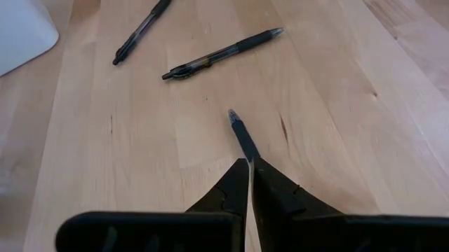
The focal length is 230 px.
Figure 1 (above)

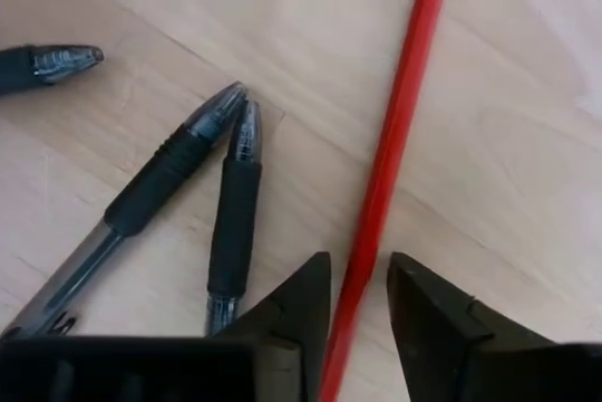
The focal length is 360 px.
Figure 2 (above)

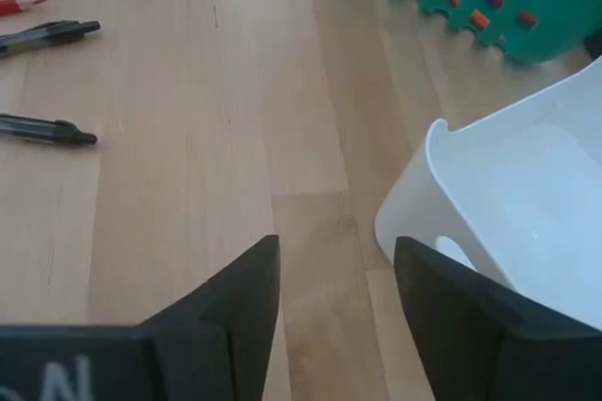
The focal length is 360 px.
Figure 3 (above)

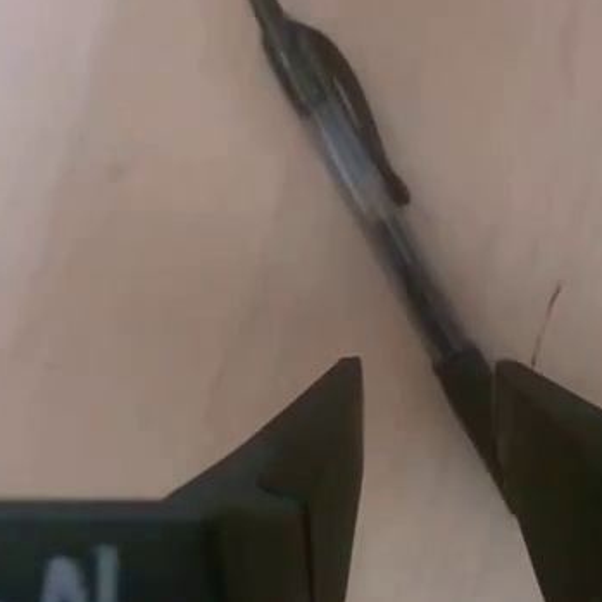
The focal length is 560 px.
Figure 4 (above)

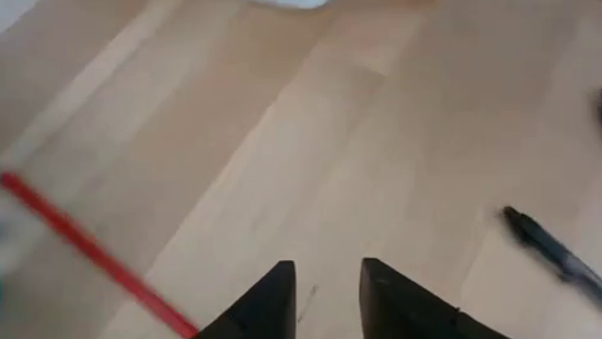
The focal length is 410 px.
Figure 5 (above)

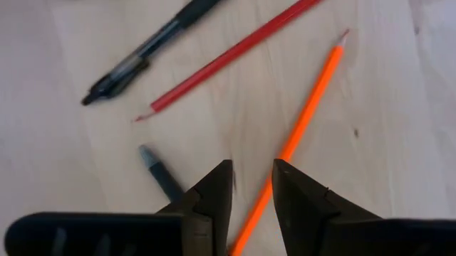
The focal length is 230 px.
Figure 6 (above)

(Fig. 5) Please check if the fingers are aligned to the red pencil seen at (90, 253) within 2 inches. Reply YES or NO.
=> NO
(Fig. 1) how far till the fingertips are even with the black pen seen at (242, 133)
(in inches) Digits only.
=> 3.5
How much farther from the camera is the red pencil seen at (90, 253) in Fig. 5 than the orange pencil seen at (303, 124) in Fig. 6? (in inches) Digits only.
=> 1.5
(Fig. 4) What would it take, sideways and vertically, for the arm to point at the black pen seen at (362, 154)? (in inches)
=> 0.4 to the left, then 1.7 up
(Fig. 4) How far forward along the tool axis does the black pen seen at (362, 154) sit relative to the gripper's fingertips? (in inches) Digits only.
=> 1.2
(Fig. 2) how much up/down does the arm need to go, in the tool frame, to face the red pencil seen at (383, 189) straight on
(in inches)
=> 1.1 up
